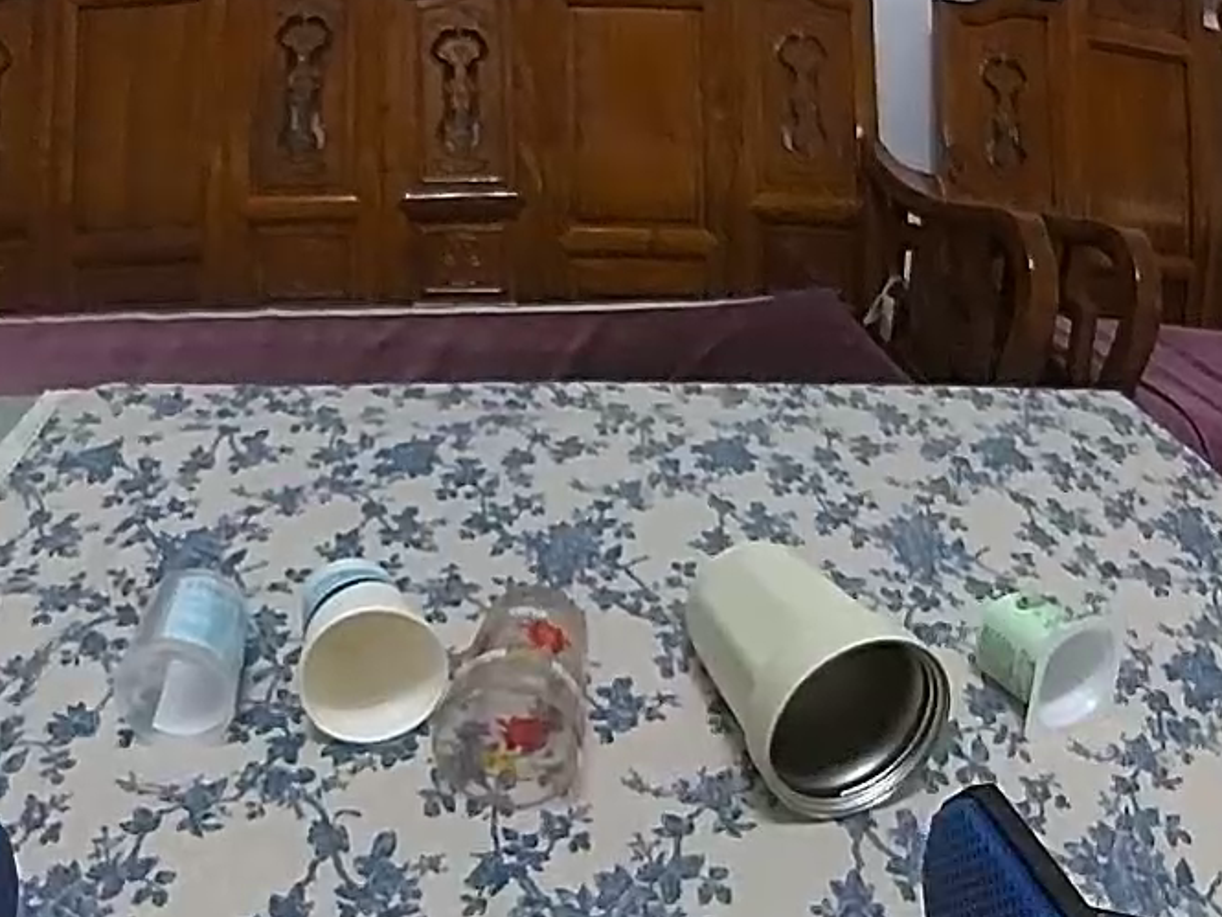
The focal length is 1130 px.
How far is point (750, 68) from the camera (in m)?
1.497
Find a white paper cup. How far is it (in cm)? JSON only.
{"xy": [368, 667], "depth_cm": 52.2}
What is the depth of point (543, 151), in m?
1.534
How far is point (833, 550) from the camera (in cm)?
69.6
